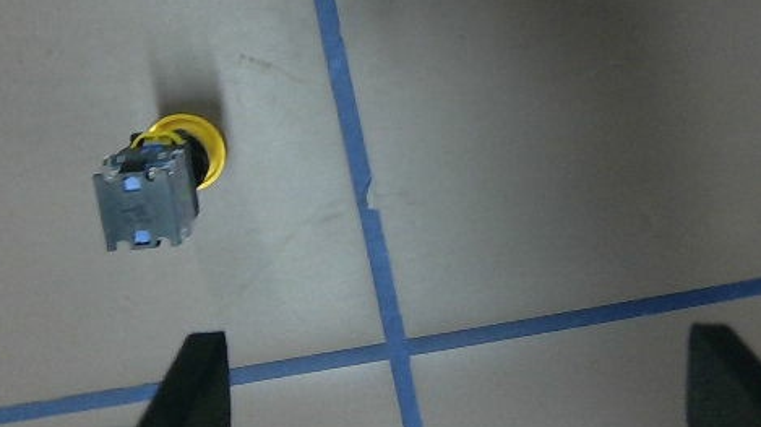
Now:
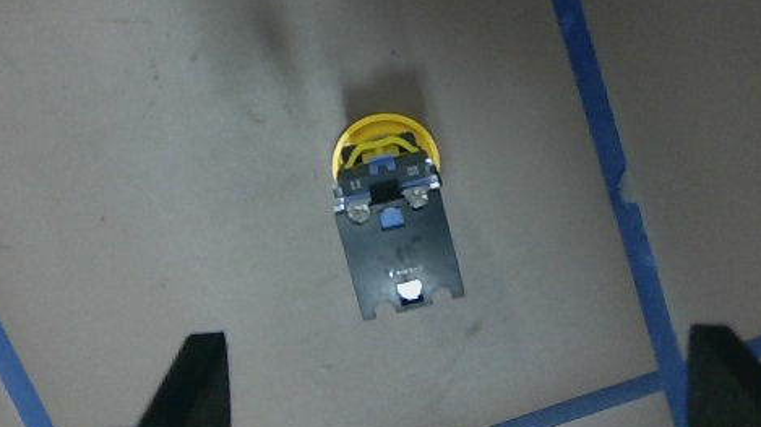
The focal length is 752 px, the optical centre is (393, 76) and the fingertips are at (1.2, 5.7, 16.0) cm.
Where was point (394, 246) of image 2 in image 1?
[132, 203]
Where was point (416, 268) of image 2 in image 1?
[146, 221]
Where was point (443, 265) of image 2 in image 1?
[166, 222]
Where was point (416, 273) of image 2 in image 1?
[146, 225]
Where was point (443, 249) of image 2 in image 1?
[167, 212]
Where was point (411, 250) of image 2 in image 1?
[144, 209]
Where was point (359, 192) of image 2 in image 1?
[119, 164]
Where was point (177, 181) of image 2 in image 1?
[25, 139]
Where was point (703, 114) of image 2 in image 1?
[434, 150]
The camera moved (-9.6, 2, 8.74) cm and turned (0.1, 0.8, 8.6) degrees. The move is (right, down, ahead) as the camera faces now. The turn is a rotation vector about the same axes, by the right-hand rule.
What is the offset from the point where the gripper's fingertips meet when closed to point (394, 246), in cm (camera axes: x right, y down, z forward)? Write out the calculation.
In image 1: (132, 203)
Lens distortion: small
Corrected for the turn = (132, 203) rotated by (-0.1, -0.8, -8.6) degrees = (142, 244)
Parallax in x = 142 − 394 = -252 px
Pixels from centre = 142 − 393 = -251 px
Depth = (focal length × move right − pixels from centre × move ahead) / parallax = (752 × (-9.6) − (-251) × 8.74) / (-252) = (-7219.2 − (-2193.74)) / (-252) = -5025.46 / (-252) = 19.9 cm
Right of the camera = (x − centre x) × depth / focal length = (394 − 393) × 19.9 / 752 = 0.0 cm
Down from the camera = (y − centre y) × depth / focal length = (246 − 76) × 19.9 / 752 = 4.5 cm
Offset = (right, down, depth) − fingertips = (0.0, 4.5, 19.9) − (1.2, 5.7, 16.0) = (-1.2, -1.2, 3.9) cm
Between the fingers? no
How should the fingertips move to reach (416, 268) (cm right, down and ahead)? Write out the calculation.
In image 1: (146, 221)
Lens distortion: small
Corrected for the turn = (146, 221) rotated by (-0.1, -0.8, -8.6) degrees = (159, 259)
Parallax in x = 159 − 416 = -257 px
Pixels from centre = 159 − 393 = -234 px
Depth = (focal length × move right − pixels from centre × move ahead) / parallax = (752 × (-9.6) − (-234) × 8.74) / (-257) = (-7219.2 − (-2045.16)) / (-257) = -5174.04 / (-257) = 20.1 cm
Right of the camera = (x − centre x) × depth / focal length = (416 − 393) × 20.1 / 752 = 0.6 cm
Down from the camera = (y − centre y) × depth / focal length = (268 − 76) × 20.1 / 752 = 5.1 cm
Offset = (right, down, depth) − fingertips = (0.6, 5.1, 20.1) − (1.2, 5.7, 16.0) = (-0.6, -0.6, 4.1) cm
Between the fingers? no
